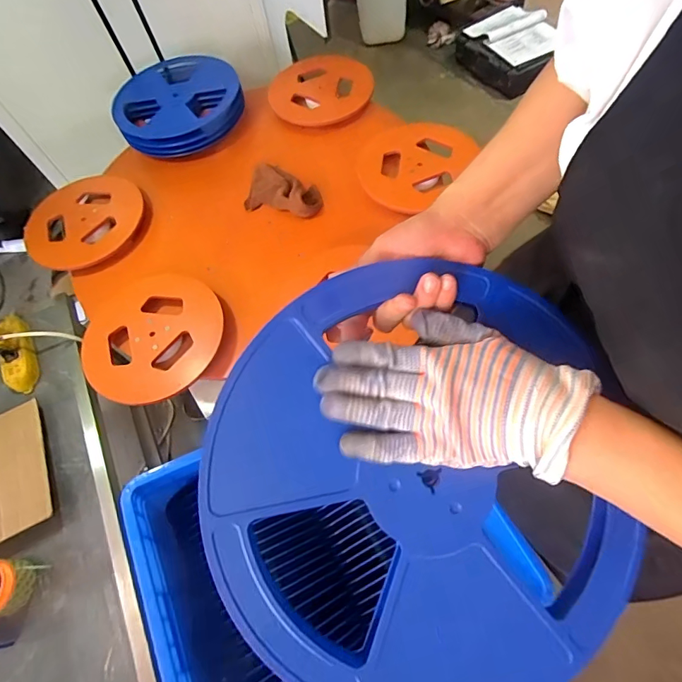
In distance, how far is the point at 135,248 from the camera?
990 mm

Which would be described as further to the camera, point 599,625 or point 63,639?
point 63,639

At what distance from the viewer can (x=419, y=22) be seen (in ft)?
6.806

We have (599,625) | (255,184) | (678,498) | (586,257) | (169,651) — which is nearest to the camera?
(678,498)

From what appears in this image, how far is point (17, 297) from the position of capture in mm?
1678

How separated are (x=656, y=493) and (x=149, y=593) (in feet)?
2.323

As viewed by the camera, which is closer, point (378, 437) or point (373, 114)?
point (378, 437)

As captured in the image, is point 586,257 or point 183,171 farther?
point 183,171

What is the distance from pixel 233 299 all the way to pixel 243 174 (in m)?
0.372

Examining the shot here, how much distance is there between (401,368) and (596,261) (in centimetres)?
14.0

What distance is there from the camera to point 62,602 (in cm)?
70.1

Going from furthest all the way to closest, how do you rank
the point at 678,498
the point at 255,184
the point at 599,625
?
1. the point at 255,184
2. the point at 599,625
3. the point at 678,498

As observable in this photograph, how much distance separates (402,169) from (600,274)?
774mm

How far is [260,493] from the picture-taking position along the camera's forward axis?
0.990 feet

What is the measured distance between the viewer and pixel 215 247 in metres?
0.949

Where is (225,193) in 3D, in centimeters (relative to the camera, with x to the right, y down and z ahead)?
(-27.8, -35.5, 102.6)

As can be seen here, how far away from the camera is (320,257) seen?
0.877 metres

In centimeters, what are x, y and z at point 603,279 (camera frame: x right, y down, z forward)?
(15.8, -3.7, 25.6)

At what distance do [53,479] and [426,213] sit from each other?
840 mm

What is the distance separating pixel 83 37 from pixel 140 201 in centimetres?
56.6

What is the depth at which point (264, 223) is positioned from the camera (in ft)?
3.210

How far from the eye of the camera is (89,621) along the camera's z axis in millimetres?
685

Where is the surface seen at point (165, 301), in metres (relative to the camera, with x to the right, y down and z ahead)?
(-0.357, -0.080, 0.866)
